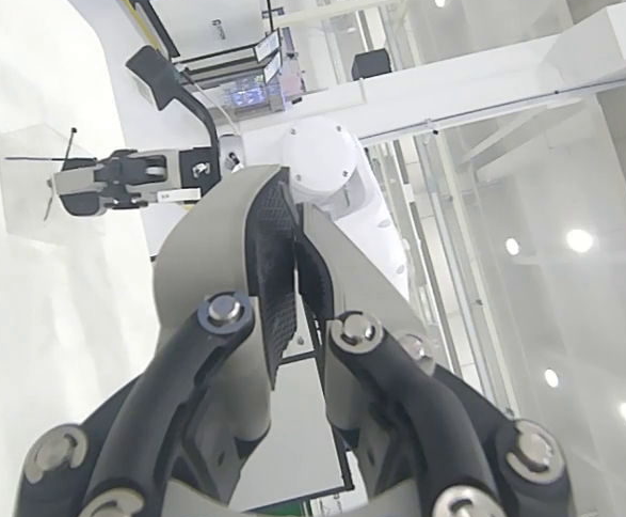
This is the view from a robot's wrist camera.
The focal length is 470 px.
The actual distance between the point at (14,308) and the point at (547,193) is close to 3.81 m.
Relative to the camera, the point at (73,265) sits at a depth of 0.52 m.
The point at (605,486) appears at a camera distance of 3.98 m.
